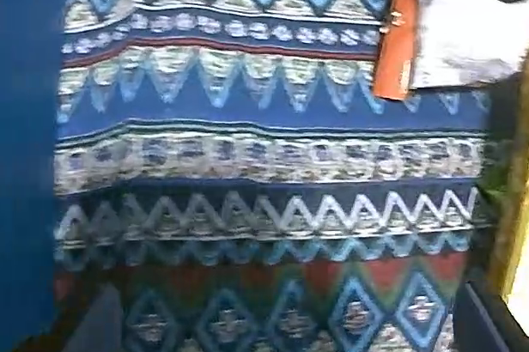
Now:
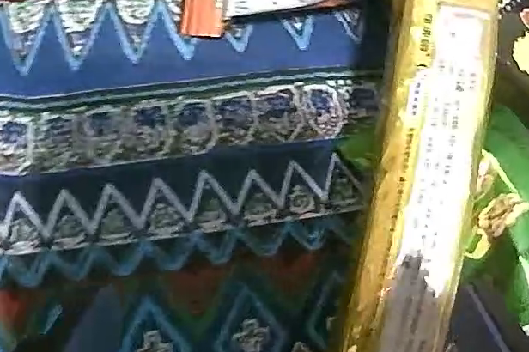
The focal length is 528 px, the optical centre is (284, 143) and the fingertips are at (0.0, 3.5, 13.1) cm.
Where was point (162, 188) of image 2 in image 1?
[364, 201]
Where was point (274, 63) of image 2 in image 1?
[436, 122]
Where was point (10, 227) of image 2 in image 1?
[257, 220]
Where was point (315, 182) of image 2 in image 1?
[462, 206]
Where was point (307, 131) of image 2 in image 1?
[457, 171]
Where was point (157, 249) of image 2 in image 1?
[360, 244]
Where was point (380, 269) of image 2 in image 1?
[515, 266]
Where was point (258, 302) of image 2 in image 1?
[427, 285]
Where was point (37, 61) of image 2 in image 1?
[272, 101]
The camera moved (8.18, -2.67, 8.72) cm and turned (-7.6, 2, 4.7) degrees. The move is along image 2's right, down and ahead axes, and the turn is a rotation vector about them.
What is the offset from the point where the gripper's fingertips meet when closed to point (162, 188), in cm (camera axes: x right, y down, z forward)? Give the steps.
Match in image 1: (364, 201)
Lens distortion: small
Corrected for the turn = (364, 201) rotated by (7.6, -2, -4.7) degrees = (346, 125)
Shift in x = 346 - 162 = 184 px
Pixels from centre = 346 - 284 = 62 px
Depth = (focal length * move right - pixels from centre * move ahead) / shift = (528 * 8.18 - 62 * 8.72) / 184 = (4319.04 - 540.64) / 184 = 3778.4 / 184 = 20.5 cm
Right of the camera = (x - centre x) * depth / focal length = (162 - 284) * 20.5 / 528 = -4.7 cm
Down from the camera = (y - centre y) * depth / focal length = (188 - 143) * 20.5 / 528 = 1.7 cm
From the fingertips = (right, down, depth) - fingertips = (-4.7, 1.7, 20.5) - (0.0, 3.5, 13.1) = (-4.7, -1.8, 7.4) cm
Would the fingertips close on that exact spot? no
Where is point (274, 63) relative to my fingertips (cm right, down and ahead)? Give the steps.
Match in image 1: (436, 122)
Lens distortion: small
Corrected for the turn = (436, 122) rotated by (7.6, -2, -4.7) degrees = (413, 40)
Shift in x = 413 - 274 = 139 px
Pixels from centre = 413 - 284 = 129 px
Depth = (focal length * move right - pixels from centre * move ahead) / shift = (528 * 8.18 - 129 * 8.72) / 139 = (4319.04 - 1124.88) / 139 = 3194.16 / 139 = 23.0 cm
Right of the camera = (x - centre x) * depth / focal length = (274 - 284) * 23.0 / 528 = -0.4 cm
Down from the camera = (y - centre y) * depth / focal length = (63 - 143) * 23.0 / 528 = -3.5 cm
From the fingertips = (right, down, depth) - fingertips = (-0.4, -3.5, 23.0) - (0.0, 3.5, 13.1) = (-0.4, -7.0, 9.9) cm
Would the fingertips close on that exact spot? no
